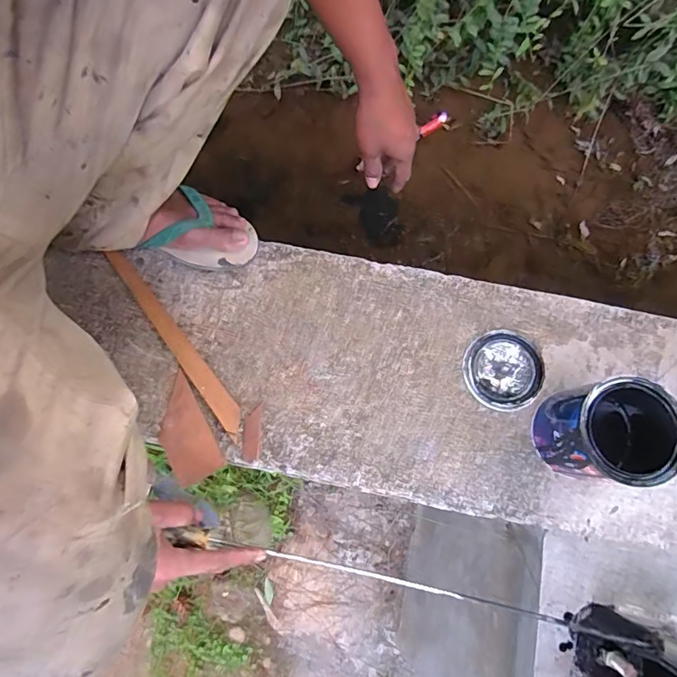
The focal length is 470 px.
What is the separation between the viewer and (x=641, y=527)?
1.873 ft

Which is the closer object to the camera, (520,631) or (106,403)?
(106,403)

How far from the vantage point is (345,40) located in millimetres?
453

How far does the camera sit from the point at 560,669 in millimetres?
541

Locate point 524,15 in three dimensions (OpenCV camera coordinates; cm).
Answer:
(44.8, -77.7, 112.4)

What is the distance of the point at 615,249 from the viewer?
1.418 m

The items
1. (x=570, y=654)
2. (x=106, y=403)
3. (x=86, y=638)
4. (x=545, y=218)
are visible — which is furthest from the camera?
(x=545, y=218)

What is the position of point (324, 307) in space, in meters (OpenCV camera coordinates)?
(-0.018, -0.041, 0.620)

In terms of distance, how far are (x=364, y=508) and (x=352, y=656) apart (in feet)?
1.088

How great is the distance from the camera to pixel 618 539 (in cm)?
56.9

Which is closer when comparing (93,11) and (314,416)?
(93,11)

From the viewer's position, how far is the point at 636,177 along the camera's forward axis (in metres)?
1.449

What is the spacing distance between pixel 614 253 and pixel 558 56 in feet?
2.067

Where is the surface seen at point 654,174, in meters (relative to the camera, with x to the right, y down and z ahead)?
(0.980, -0.509, 1.447)

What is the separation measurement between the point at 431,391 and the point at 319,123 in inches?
44.91

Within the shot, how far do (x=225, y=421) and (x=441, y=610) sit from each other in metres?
0.546

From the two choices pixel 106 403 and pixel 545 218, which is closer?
pixel 106 403

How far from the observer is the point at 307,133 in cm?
146.5

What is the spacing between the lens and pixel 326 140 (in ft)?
4.777

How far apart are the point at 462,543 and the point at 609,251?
3.460 ft

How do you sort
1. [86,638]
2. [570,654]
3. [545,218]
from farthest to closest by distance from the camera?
[545,218], [570,654], [86,638]

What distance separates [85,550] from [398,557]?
101.9 cm

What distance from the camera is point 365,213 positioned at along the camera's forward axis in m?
1.471
